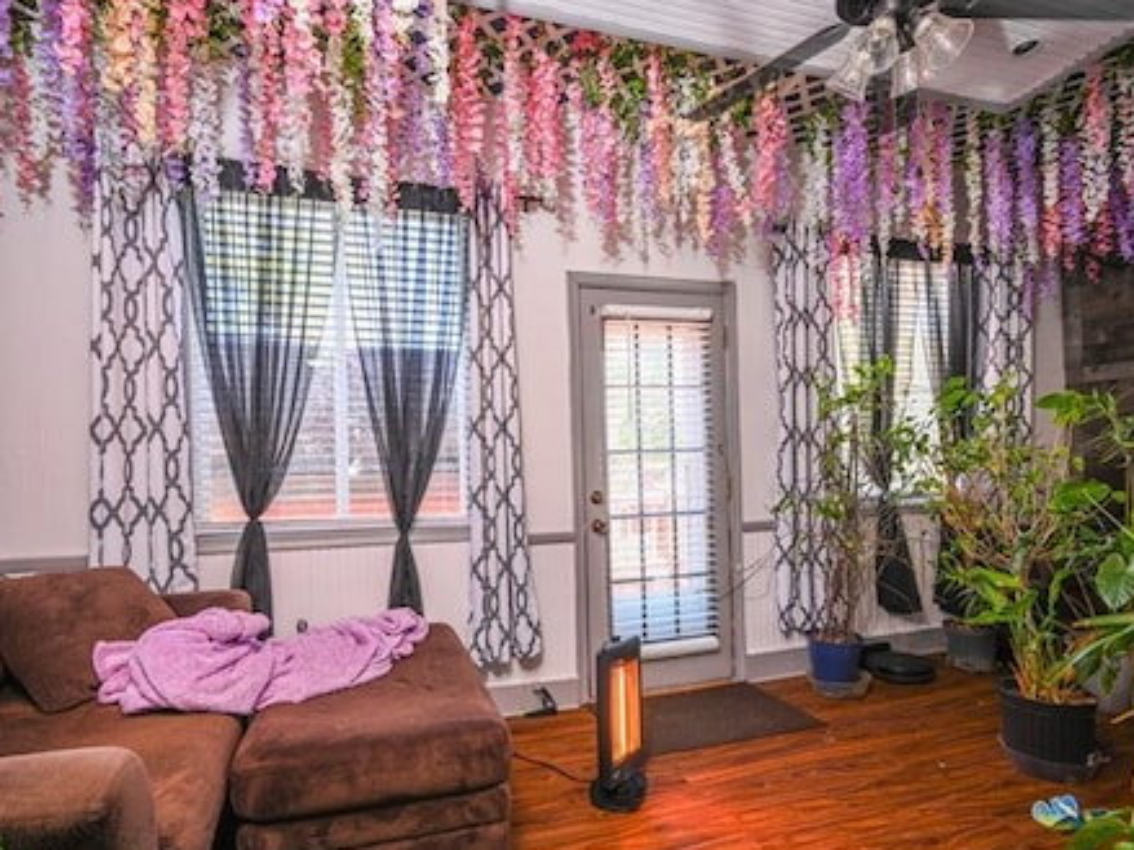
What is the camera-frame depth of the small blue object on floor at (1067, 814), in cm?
110.8
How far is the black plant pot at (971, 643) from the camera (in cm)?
343.5
